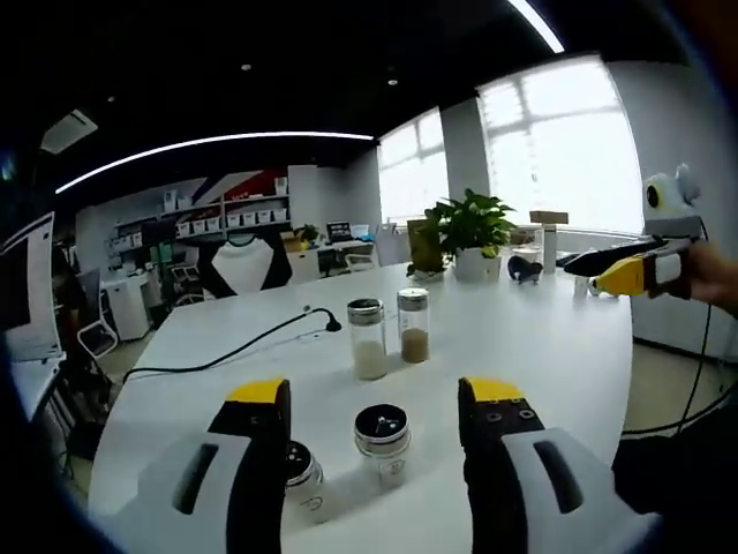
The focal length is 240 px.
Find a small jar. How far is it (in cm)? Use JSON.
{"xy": [413, 317], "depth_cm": 38.8}
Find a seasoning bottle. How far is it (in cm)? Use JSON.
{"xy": [383, 438], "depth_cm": 15.1}
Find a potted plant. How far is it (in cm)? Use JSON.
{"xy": [473, 225], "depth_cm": 88.0}
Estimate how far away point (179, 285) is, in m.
3.363
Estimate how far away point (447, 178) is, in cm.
287.6
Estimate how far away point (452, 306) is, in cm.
66.1
